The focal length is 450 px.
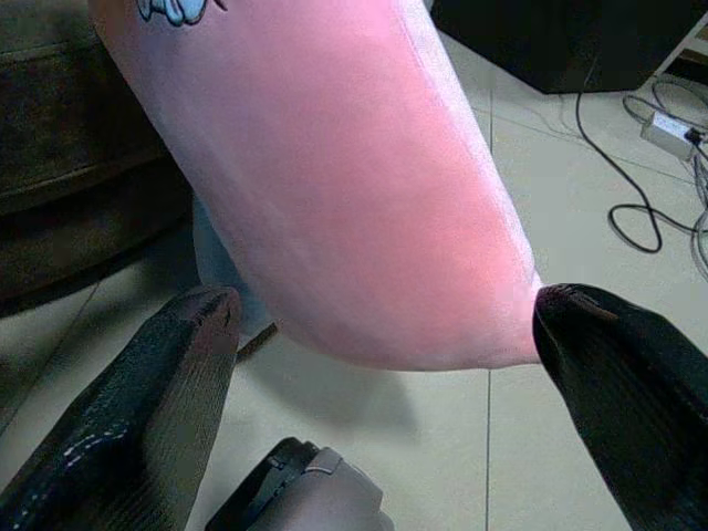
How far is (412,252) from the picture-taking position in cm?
24.9

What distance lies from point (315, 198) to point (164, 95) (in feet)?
0.354

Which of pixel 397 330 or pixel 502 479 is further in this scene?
pixel 502 479

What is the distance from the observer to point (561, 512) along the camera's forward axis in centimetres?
57.7

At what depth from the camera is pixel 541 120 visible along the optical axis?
1.035 meters

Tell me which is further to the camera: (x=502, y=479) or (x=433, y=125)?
(x=502, y=479)

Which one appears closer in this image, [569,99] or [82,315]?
[82,315]

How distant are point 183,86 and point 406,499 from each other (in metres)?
0.515

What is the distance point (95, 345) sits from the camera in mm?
575

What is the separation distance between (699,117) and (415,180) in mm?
1356

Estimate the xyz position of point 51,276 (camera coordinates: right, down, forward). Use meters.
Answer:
(-0.351, 0.013, 0.523)

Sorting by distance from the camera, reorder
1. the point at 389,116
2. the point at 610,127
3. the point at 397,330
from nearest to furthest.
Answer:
the point at 389,116 → the point at 397,330 → the point at 610,127

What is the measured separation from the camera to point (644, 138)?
108.3cm

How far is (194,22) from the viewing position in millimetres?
215

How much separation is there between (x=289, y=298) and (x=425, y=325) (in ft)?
0.315

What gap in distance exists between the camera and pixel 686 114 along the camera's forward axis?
46.75 inches

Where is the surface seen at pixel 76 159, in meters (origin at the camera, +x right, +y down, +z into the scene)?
(-0.237, -0.090, 0.385)

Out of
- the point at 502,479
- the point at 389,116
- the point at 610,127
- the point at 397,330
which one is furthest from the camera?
the point at 610,127

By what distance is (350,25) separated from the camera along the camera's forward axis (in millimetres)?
200

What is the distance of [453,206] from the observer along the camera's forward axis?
24.0 cm

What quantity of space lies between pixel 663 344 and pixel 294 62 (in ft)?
0.623

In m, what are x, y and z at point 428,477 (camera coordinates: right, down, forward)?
(0.096, 0.269, 0.567)

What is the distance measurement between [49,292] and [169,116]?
0.447m
